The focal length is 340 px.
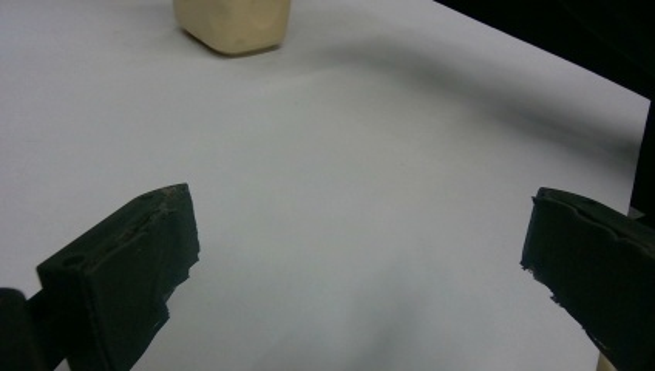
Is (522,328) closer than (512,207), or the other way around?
(522,328)

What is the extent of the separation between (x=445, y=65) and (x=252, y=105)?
0.253 m

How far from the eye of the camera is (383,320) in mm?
148

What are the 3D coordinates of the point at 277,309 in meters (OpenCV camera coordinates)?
(-0.021, 0.053, 0.141)

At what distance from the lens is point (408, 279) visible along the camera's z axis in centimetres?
16.7

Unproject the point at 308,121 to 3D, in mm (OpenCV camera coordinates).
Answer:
(-13, -46, 244)

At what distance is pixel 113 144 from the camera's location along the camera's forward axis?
0.613 feet

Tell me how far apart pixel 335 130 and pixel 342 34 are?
0.192 meters

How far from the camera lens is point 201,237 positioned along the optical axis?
0.517ft

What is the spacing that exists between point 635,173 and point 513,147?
0.416 feet

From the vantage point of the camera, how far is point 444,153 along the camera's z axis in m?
0.255

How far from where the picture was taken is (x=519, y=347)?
0.154 metres

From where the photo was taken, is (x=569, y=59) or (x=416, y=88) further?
(x=569, y=59)

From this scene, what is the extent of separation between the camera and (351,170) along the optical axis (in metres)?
0.216

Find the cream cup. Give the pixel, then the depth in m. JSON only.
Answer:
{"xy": [230, 23], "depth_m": 0.264}

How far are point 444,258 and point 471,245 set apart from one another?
2.4 cm

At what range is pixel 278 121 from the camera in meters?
0.237

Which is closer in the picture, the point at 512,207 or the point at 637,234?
the point at 637,234
